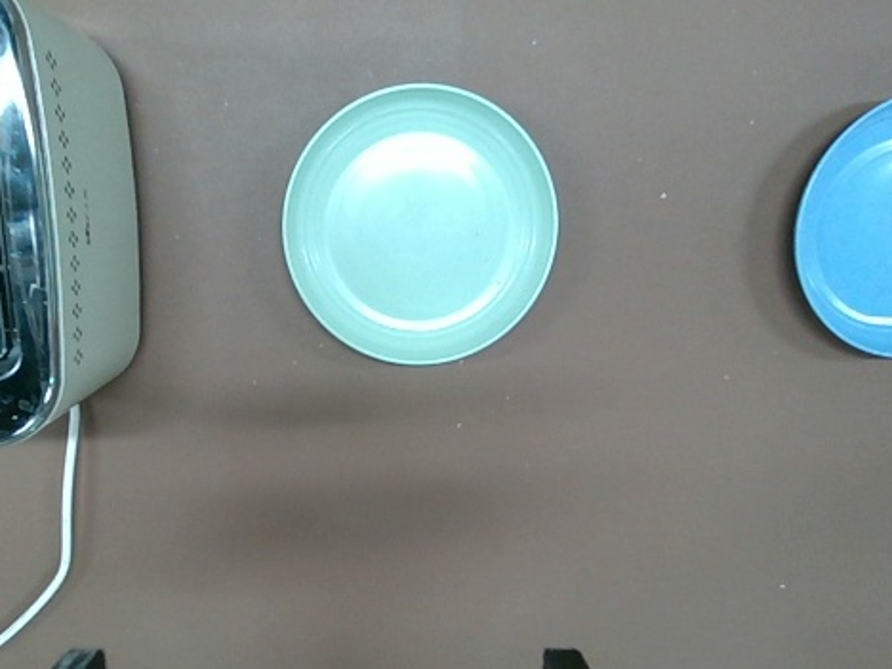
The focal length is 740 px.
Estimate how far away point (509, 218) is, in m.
0.549
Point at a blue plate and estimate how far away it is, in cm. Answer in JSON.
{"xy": [887, 225], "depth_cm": 56.1}
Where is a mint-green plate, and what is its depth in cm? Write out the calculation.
Position in the image: (420, 206)
Endpoints: (321, 323), (518, 126)
Apparent span = sqrt((518 - 321)^2 + (323 - 126)^2) = 279 px
Physical span ≈ 19.9 cm
Depth = focal length * physical span / apparent span = 740 * 19.9 / 279 = 52.8 cm
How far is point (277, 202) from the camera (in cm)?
55.0
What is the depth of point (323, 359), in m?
0.578
